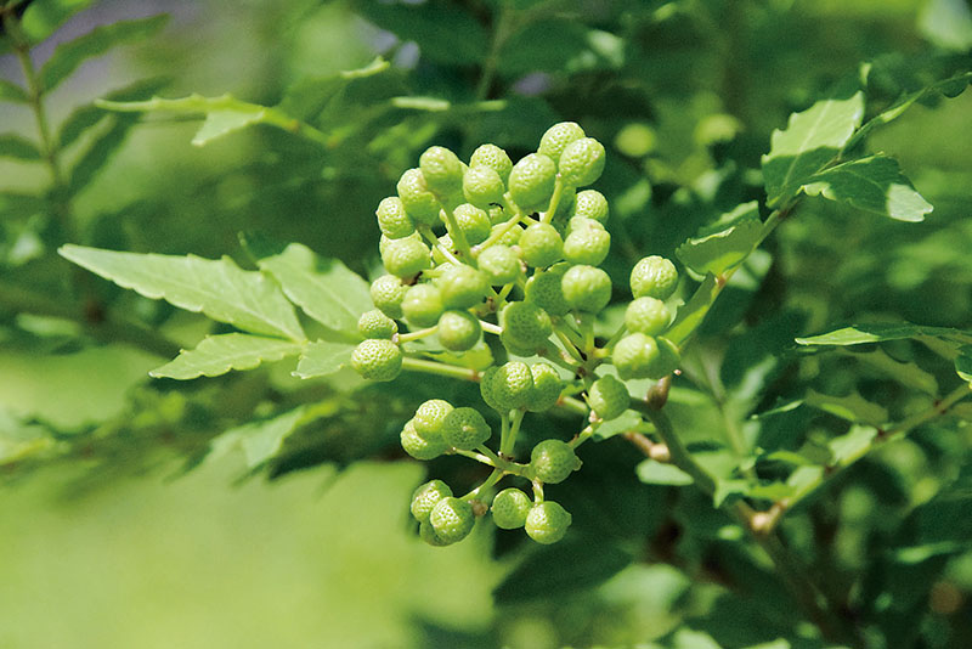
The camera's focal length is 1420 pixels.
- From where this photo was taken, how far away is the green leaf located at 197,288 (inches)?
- around 5.9 inches
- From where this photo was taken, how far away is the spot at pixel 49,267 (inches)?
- around 7.8 inches
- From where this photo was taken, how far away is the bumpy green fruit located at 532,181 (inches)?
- around 5.1 inches
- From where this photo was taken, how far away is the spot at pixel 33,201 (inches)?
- around 7.8 inches
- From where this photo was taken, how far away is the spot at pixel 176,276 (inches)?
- around 5.9 inches
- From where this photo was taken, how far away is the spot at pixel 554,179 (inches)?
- around 5.2 inches
